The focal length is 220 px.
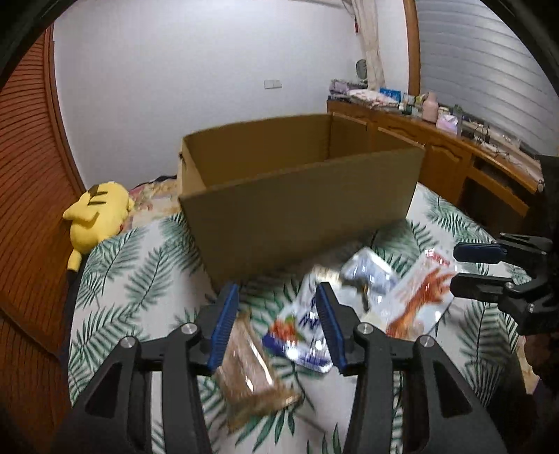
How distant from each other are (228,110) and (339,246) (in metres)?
1.821

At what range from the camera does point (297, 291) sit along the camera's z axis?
8.84 inches

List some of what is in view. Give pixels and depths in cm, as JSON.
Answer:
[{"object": "leaf-print bedspread", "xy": [140, 279], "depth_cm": 24.2}, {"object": "blue-and-white packet", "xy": [300, 332], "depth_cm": 17.7}, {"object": "yellow plush toy", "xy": [94, 217], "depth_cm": 58.7}, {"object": "wooden sideboard", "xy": [454, 154], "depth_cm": 92.0}, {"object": "open cardboard box", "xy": [307, 217], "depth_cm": 21.2}, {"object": "silvery packet", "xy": [370, 276], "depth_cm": 21.1}]

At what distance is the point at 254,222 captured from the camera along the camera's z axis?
0.620ft

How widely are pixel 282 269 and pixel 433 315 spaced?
0.598 feet

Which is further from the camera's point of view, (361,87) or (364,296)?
(361,87)

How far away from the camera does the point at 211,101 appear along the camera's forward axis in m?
1.530

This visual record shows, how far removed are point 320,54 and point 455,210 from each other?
2124 millimetres

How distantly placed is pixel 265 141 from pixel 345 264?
27.3cm

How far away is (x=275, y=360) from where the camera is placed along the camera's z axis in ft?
0.547

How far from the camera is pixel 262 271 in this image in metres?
0.238

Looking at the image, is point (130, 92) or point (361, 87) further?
point (361, 87)

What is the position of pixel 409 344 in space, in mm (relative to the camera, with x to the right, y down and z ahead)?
(55, 47, 68)

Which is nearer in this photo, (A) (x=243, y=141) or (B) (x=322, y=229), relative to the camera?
(B) (x=322, y=229)

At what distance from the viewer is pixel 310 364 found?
160 millimetres

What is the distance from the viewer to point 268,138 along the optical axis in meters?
0.378

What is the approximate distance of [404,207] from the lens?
0.947 feet

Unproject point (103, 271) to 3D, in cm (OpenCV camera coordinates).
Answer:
(-27.2, 6.2, 25.1)
